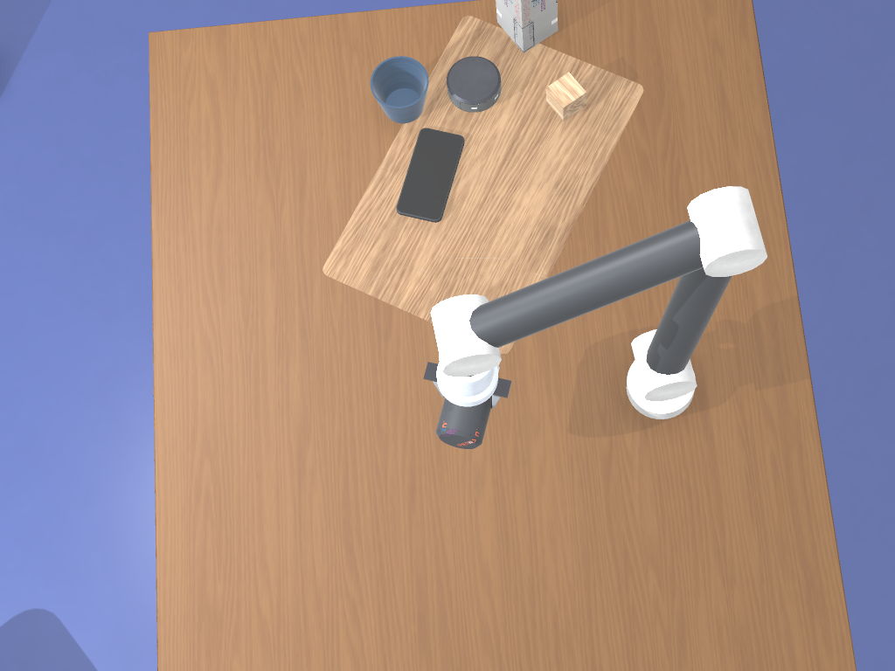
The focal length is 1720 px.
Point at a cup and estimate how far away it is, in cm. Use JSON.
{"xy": [400, 87], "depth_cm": 272.2}
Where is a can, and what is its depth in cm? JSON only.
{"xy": [474, 84], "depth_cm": 268.3}
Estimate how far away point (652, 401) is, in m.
2.486
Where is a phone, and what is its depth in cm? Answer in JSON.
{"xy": [430, 175], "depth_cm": 266.3}
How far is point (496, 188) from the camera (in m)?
2.658
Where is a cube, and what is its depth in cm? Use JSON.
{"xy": [565, 96], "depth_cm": 265.5}
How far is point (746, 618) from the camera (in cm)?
240.5
